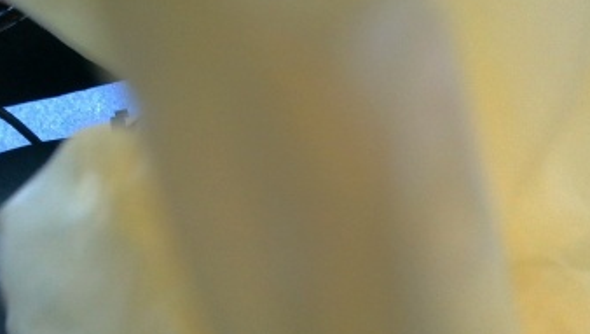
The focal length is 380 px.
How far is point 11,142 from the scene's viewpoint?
1.265m

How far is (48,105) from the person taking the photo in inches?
52.80

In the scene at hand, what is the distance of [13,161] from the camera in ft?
1.497

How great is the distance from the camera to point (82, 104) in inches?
53.38

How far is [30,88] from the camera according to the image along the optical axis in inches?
44.00
